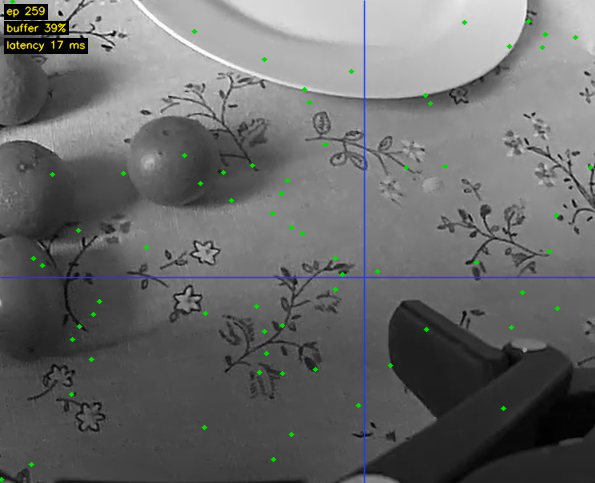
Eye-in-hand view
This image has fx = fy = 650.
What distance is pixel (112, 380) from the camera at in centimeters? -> 18.5 cm
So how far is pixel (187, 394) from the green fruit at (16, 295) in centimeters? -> 5.8 cm
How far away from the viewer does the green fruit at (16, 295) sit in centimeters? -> 16.8 cm
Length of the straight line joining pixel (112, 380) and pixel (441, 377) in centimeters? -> 10.9 cm
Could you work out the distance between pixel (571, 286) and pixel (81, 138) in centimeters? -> 19.0 cm
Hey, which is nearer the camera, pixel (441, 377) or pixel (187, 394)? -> pixel (441, 377)
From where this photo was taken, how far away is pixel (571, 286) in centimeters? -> 23.0 cm
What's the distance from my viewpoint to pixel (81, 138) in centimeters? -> 22.2 cm
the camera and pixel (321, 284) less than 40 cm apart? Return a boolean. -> true
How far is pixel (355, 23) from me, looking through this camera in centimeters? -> 26.7 cm
